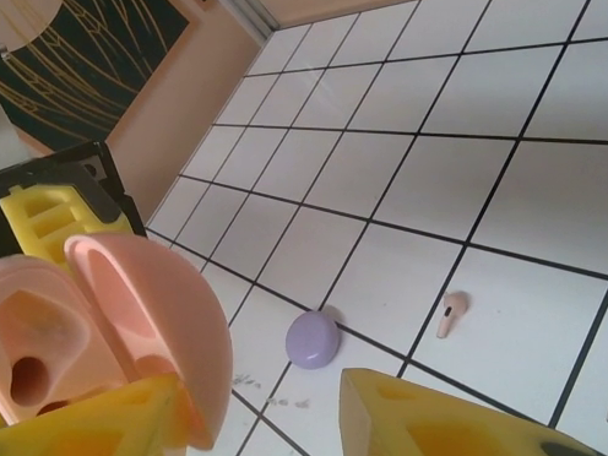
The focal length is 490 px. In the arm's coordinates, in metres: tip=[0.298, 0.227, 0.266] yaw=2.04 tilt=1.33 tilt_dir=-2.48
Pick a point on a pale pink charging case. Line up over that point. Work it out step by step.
Pale pink charging case: at (48, 340)
Spot straight below the gripper: below the picture
Gap right in the picture ≈ -0.022 m
Gap up in the picture ≈ 0.005 m
Picture right, in the arm's axes = (cos(yaw), sin(yaw)) = (cos(2.04), sin(2.04)) = (-0.452, 0.892)
Picture up, in the arm's axes = (-sin(yaw), cos(yaw)) = (-0.892, -0.452)
Move = gap right · picture right + gap up · picture up = -0.022 · (-0.452, 0.892) + 0.005 · (-0.892, -0.452) = (0.005, -0.022) m
Target = tip + move = (0.298, 0.227) + (0.005, -0.022) = (0.303, 0.205) m
Distance to move = √(0.005² + (-0.022)²) = 0.023 m
Lined up to begin with (within 0.02 m)? 0.023 ≥ 0.02, so no
